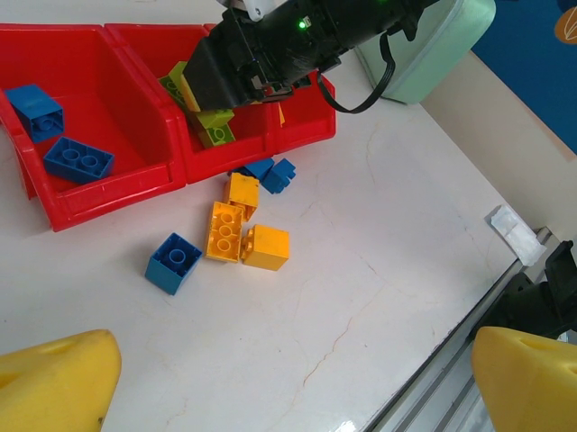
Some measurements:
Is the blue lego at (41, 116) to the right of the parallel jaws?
no
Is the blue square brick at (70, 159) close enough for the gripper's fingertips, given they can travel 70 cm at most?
yes
